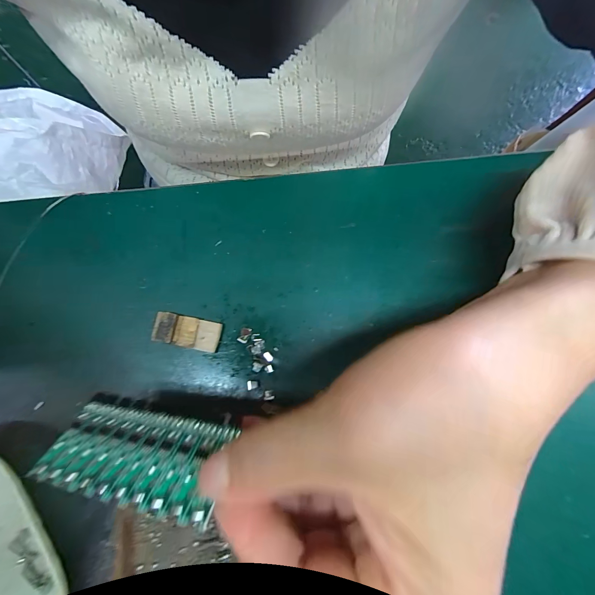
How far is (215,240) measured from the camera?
0.644 feet

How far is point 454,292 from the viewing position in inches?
7.27

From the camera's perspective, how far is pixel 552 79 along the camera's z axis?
115.3cm

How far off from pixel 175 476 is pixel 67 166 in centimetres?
59.5

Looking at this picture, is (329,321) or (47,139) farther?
(47,139)

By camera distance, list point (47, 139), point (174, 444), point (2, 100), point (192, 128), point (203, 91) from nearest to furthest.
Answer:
point (174, 444), point (203, 91), point (192, 128), point (47, 139), point (2, 100)

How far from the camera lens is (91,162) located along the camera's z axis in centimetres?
52.1

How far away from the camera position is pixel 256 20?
0.564 feet

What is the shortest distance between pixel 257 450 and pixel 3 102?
0.867m

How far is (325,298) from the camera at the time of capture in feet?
0.619

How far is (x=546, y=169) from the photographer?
0.154 metres

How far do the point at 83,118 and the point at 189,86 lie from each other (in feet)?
1.854

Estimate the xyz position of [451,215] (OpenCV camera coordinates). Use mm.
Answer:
(103, -55, 201)

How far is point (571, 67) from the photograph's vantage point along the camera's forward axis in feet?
3.756

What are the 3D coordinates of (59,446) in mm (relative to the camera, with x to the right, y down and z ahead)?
(-99, 62, 125)

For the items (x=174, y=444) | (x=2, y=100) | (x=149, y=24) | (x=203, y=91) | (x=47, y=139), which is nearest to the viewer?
(x=174, y=444)

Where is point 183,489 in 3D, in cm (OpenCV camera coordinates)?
(-3.9, 6.6, 10.3)

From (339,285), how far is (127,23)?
185mm

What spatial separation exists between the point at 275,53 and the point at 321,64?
0.029 meters

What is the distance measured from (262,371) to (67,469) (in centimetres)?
9.4

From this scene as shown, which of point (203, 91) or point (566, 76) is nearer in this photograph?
point (203, 91)

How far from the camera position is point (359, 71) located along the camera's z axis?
19.1cm
